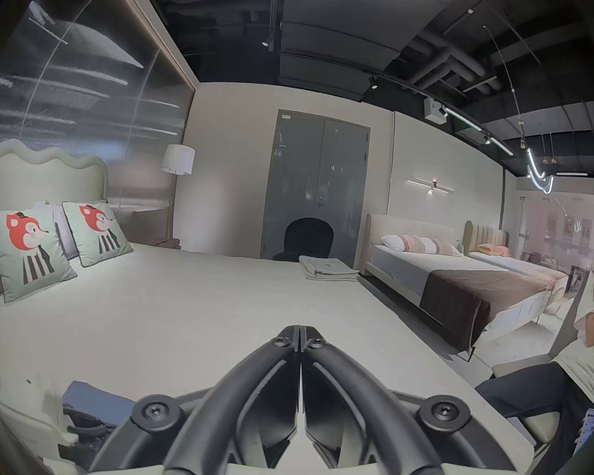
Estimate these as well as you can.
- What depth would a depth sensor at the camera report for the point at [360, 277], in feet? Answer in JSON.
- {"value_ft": 9.7}
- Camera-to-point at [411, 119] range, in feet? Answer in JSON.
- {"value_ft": 9.4}
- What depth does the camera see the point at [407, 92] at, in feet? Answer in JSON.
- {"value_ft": 9.3}
